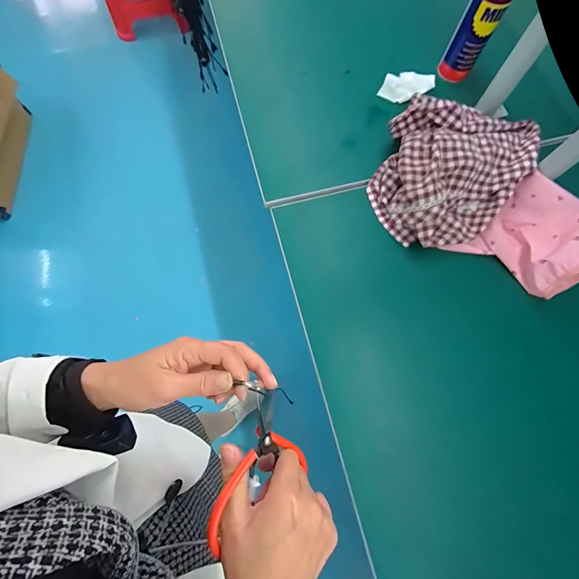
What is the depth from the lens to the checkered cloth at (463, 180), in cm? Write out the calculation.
Edge pixels: (375, 171), (535, 170)
Actual size parallel to the image plane: about 29.0 cm
Apparent size = sqrt((535 - 375)^2 + (171 - 170)^2) = 160 px
Focal length: about 320 px
Distance = focal length * actual size / apparent size = 320 * 29.0 / 160 = 58.0 cm
